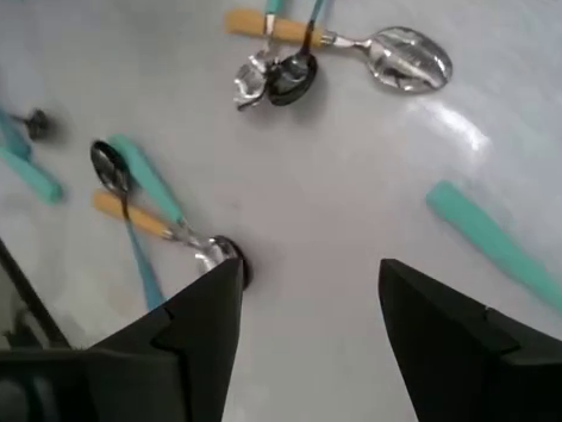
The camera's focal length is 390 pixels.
How far off is the teal spoon at [510, 261] from the hand's fingertips? Answer in metres. Answer in JSON.
=> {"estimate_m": 0.199}
